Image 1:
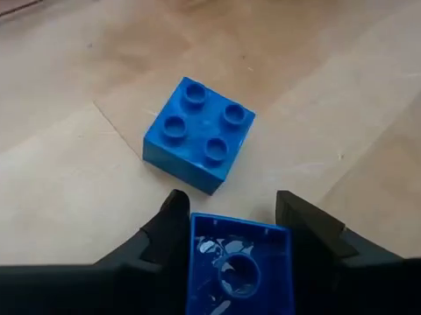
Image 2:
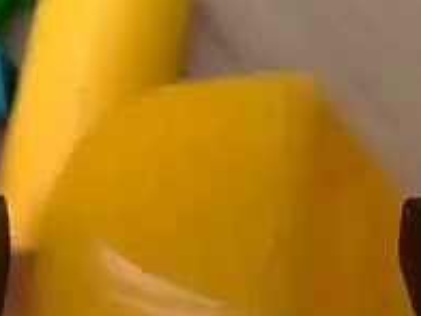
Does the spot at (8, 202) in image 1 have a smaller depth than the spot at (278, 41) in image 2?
yes
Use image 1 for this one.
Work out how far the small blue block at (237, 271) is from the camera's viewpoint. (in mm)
80mm
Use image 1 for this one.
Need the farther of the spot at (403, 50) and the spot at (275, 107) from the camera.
the spot at (403, 50)
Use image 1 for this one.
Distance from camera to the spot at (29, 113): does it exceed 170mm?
no
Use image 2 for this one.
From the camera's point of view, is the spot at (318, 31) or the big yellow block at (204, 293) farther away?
the spot at (318, 31)
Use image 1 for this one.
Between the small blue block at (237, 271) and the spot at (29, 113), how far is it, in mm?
85mm
